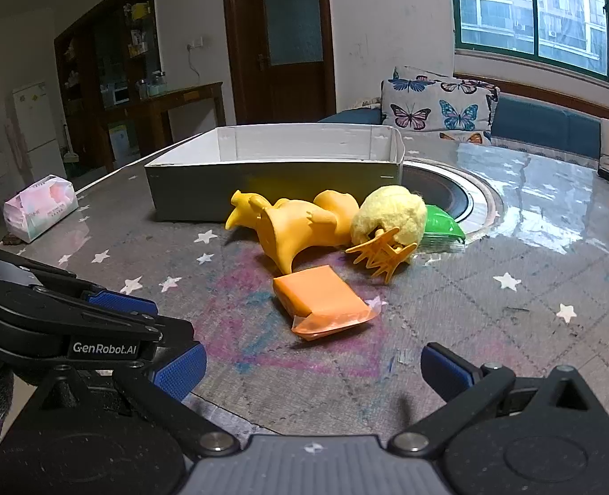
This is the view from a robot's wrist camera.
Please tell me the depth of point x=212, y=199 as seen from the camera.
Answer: 0.34 m
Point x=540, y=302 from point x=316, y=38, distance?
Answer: 2.54 m
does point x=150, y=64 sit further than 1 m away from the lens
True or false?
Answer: true
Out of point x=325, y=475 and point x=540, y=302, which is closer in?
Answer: point x=325, y=475
